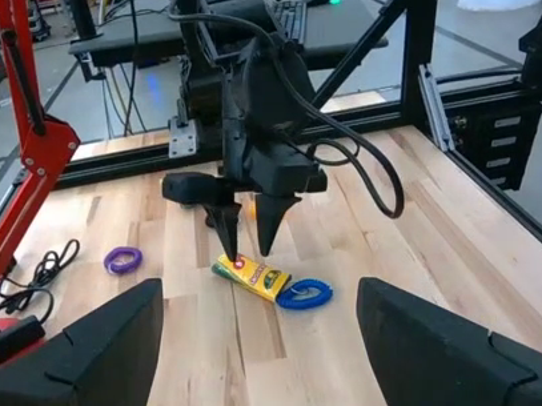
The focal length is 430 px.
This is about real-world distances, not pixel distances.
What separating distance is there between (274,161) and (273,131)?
0.155ft

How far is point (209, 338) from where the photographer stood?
1.473ft

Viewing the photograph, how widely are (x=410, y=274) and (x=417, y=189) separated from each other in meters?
0.176

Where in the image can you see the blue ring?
(308, 294)

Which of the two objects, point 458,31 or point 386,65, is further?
point 458,31

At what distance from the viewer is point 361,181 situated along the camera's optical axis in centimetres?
66.8

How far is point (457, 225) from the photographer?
567 mm

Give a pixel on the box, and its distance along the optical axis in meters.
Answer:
[263, 281], 0.491 meters

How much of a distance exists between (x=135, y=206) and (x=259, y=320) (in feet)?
1.047

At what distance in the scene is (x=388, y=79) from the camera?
9.007 feet

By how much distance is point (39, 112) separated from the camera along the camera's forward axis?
13.47 inches

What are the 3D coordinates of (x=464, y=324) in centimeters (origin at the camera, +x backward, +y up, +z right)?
(-8.3, -2.3, 3.5)

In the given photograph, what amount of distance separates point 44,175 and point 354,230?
0.380 metres

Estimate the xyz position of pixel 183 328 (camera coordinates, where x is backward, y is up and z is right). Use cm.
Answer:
(-46.4, -13.8, -9.8)

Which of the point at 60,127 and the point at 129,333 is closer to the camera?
the point at 129,333

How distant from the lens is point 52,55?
16.418ft

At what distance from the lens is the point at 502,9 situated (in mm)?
4150

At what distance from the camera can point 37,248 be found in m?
0.610

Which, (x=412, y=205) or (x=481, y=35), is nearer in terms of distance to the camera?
(x=412, y=205)
